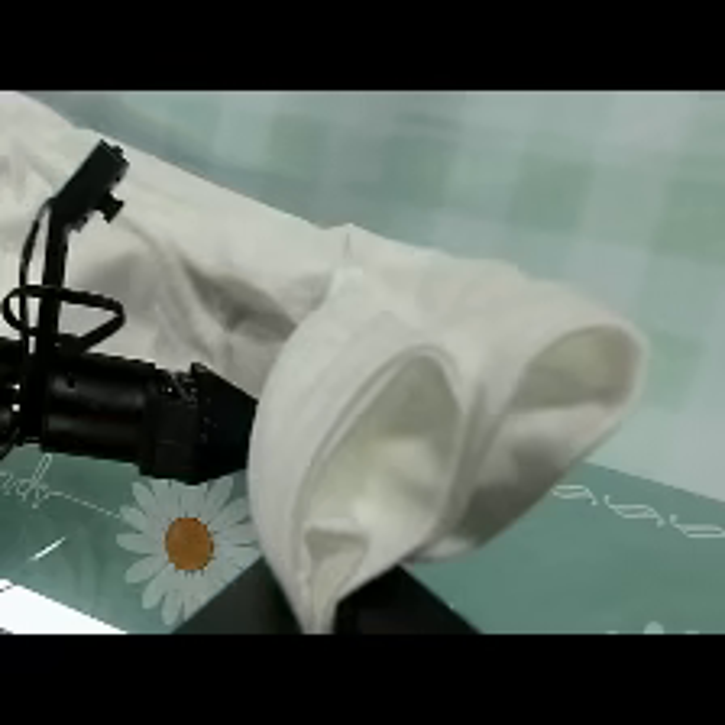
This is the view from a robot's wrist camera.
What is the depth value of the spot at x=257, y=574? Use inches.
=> 6.3 inches
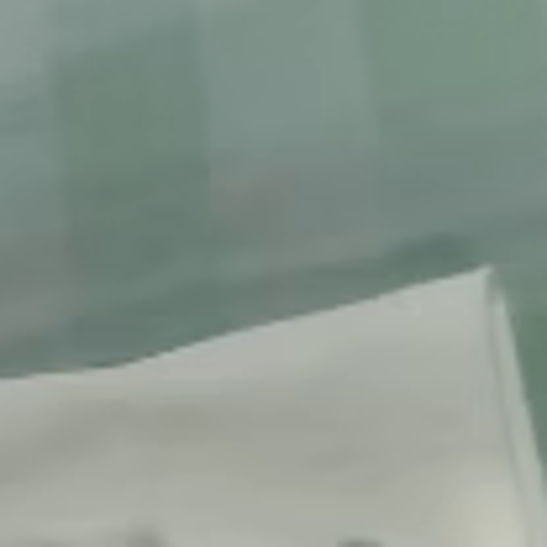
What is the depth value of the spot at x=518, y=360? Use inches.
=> 9.6 inches
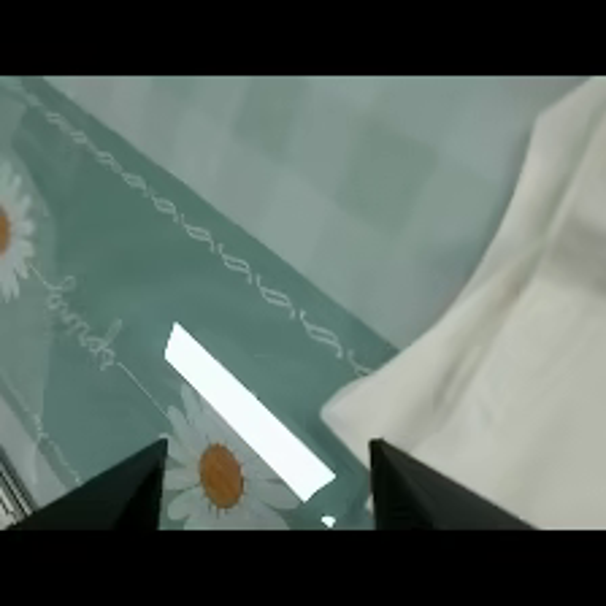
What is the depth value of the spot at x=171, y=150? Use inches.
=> 14.5 inches
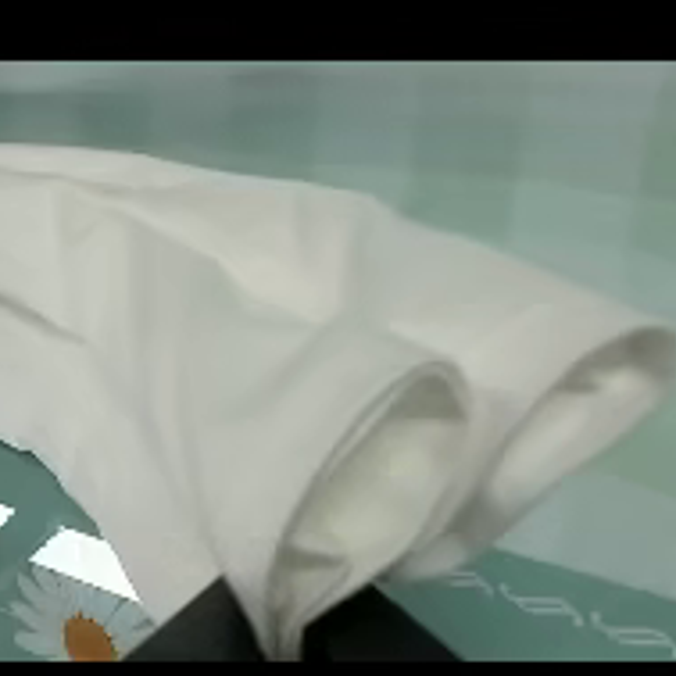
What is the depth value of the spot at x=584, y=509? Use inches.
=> 12.0 inches
